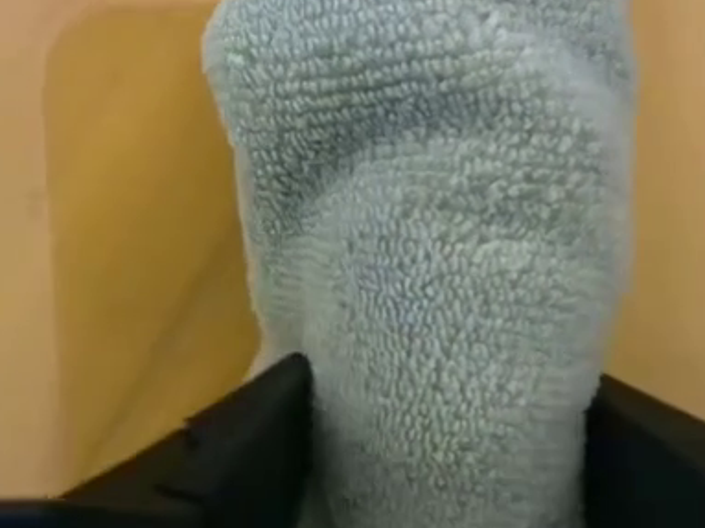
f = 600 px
nearest to cam (the light green towel at (429, 271)|the spot at pixel (28, 403)): The light green towel at (429, 271)
the spot at pixel (356, 76) range from camera: 0.089 meters
camera range to the spot at pixel (372, 313): 0.087 meters
